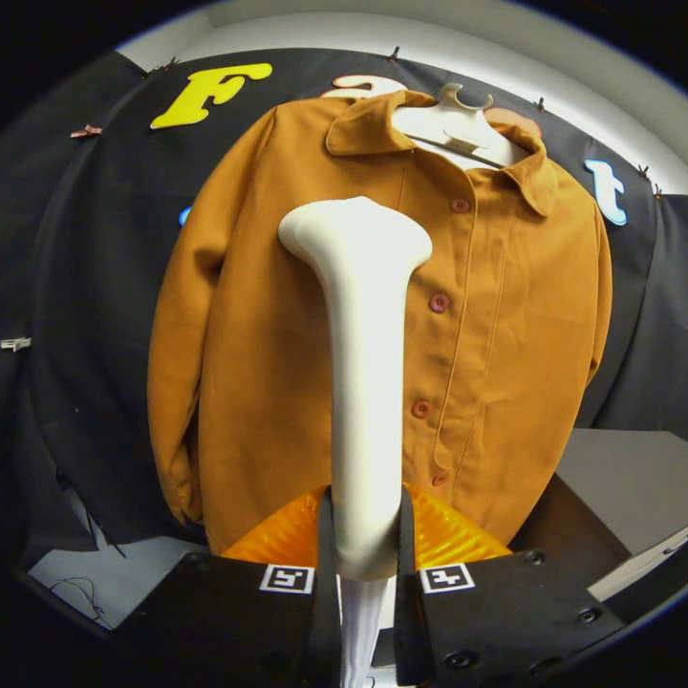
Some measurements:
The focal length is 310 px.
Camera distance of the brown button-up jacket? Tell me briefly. The distance between the lens and the brown button-up jacket is 250 mm.
